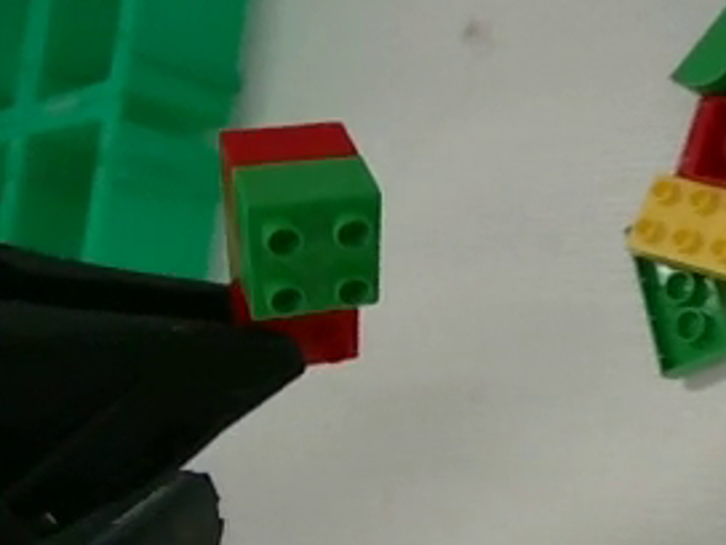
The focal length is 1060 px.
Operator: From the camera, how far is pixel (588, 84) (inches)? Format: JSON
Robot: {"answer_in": 18.0}
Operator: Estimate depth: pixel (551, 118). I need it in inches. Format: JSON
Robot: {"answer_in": 18.4}
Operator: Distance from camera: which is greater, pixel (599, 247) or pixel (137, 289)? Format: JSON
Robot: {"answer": "pixel (599, 247)"}
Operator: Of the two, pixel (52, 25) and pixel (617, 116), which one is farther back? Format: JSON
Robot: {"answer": "pixel (52, 25)"}
